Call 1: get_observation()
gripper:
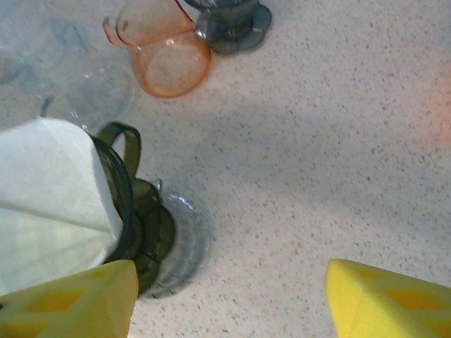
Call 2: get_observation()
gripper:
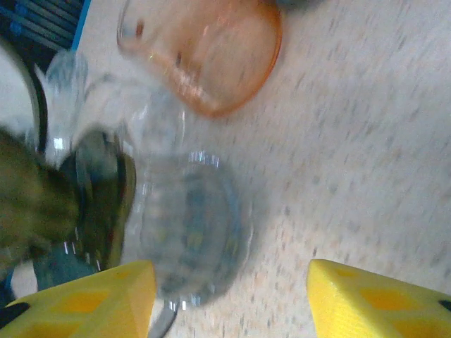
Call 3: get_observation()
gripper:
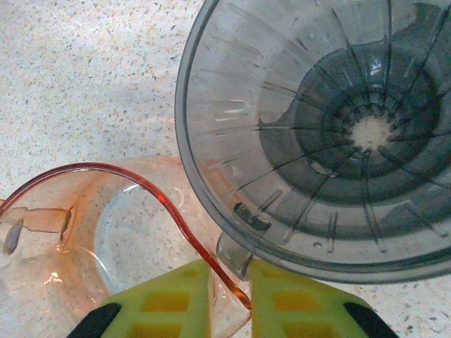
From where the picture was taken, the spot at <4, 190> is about 28.3 cm away.
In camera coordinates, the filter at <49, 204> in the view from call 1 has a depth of 17.0 cm.
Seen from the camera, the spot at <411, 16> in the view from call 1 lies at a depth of 33.2 cm.
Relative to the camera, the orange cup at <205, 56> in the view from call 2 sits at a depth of 25.9 cm.
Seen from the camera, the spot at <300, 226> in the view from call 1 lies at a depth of 28.4 cm.
